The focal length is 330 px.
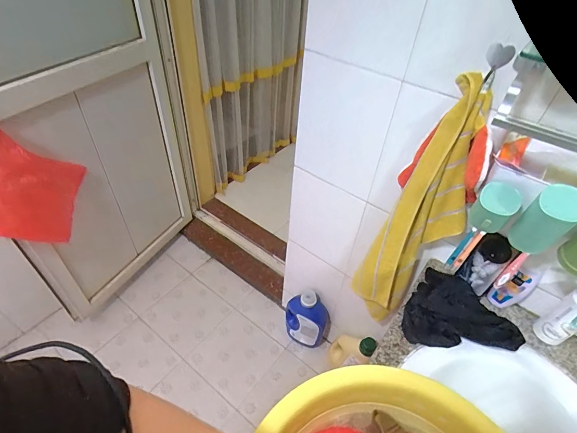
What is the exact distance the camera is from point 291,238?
1.256 meters

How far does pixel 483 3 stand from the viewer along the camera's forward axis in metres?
0.570

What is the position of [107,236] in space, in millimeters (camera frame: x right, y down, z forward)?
(-715, 79, 1322)

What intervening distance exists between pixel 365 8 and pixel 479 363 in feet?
2.447

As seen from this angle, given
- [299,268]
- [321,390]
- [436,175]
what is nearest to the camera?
[321,390]

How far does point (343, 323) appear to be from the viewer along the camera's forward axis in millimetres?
1322

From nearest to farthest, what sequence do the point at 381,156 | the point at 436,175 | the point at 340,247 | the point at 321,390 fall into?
the point at 321,390
the point at 436,175
the point at 381,156
the point at 340,247

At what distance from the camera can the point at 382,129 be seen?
77.9 cm

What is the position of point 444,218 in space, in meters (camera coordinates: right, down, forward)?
(0.342, 0.005, 0.734)

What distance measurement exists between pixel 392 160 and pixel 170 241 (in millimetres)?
1323

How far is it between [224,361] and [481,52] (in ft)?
4.494

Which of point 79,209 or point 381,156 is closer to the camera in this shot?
point 381,156

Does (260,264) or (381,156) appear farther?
(260,264)

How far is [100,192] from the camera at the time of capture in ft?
3.722

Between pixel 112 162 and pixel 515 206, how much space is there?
4.547 ft

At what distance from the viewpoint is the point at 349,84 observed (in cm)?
75.7

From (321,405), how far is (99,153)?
4.036 ft

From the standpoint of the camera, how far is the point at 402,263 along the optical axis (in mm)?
886

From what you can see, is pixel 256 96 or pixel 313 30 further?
pixel 256 96

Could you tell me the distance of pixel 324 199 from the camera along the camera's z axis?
1041mm

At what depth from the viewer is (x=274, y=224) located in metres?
1.944

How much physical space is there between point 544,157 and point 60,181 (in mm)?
1179

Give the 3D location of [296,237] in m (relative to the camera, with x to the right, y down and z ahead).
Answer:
(0.029, 0.078, 1.242)
